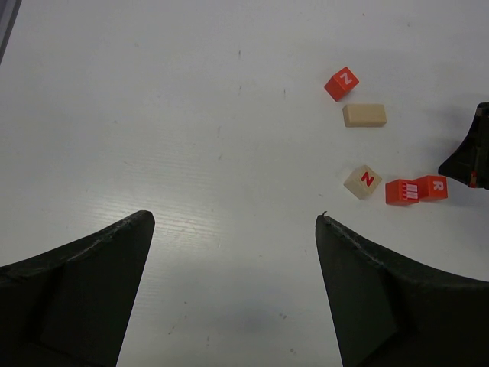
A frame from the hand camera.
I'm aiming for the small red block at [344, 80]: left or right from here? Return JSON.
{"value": "right"}
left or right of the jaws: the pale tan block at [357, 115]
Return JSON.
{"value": "right"}
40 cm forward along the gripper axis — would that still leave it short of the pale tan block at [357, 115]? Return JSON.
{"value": false}
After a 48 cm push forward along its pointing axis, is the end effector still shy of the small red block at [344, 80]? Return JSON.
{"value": false}
